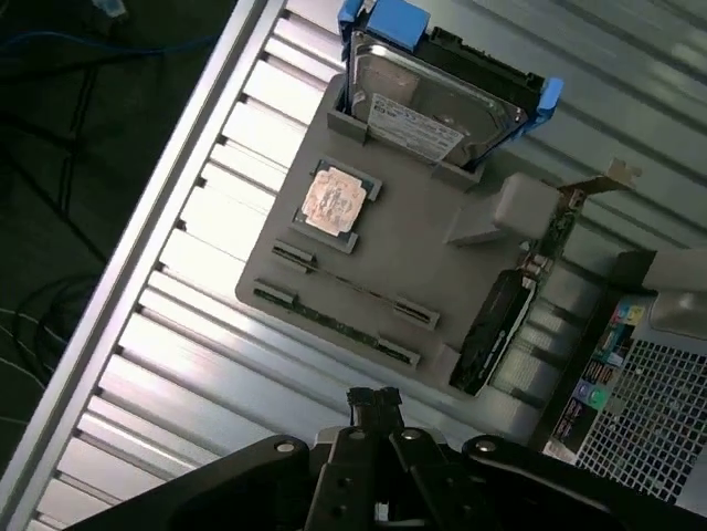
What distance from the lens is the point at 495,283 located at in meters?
0.329

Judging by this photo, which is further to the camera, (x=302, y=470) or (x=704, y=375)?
(x=704, y=375)

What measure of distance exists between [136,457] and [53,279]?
0.993m

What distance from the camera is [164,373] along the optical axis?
370 mm

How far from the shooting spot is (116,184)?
1.131 m

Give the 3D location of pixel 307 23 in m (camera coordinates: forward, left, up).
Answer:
(0.366, 0.038, 0.209)

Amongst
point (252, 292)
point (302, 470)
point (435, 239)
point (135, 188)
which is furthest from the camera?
point (135, 188)

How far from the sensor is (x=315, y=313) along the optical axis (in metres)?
0.354

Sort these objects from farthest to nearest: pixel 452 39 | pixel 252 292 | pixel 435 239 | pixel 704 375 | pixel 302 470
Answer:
pixel 435 239, pixel 252 292, pixel 704 375, pixel 452 39, pixel 302 470

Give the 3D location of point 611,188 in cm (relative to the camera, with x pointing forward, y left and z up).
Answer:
(25.9, -15.6, 5.0)

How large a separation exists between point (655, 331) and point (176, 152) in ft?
1.288

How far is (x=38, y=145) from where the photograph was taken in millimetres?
1136

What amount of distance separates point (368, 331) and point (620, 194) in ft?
0.812

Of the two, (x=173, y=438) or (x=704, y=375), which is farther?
(x=173, y=438)

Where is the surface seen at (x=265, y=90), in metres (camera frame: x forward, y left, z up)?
(0.364, 0.073, 0.152)

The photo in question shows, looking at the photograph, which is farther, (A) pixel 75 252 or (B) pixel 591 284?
(A) pixel 75 252

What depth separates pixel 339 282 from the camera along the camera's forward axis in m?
0.357

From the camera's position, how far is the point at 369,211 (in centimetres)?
35.7

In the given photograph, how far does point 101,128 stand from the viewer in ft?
3.722

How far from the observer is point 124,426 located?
0.369 metres

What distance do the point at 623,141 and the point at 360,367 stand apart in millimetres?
298

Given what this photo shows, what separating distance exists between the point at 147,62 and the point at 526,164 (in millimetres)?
1134

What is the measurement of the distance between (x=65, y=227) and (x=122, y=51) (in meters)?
0.487
